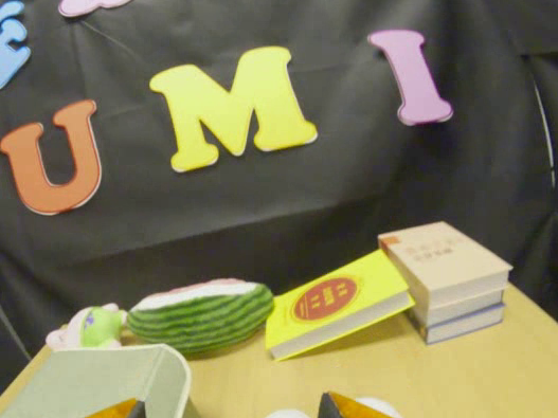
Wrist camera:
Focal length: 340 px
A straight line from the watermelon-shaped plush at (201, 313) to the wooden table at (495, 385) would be 52.5 centimeters long.
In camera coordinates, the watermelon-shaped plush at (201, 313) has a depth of 56.8 centimeters.
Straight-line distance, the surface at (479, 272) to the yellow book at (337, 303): 26.8 centimeters.
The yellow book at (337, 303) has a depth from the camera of 58.9 centimeters.
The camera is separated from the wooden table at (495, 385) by 36.7 centimeters.
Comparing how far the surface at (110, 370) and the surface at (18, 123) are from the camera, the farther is the surface at (18, 123).
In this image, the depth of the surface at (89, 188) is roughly 80.0 centimeters.
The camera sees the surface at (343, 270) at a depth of 69.7 centimeters.
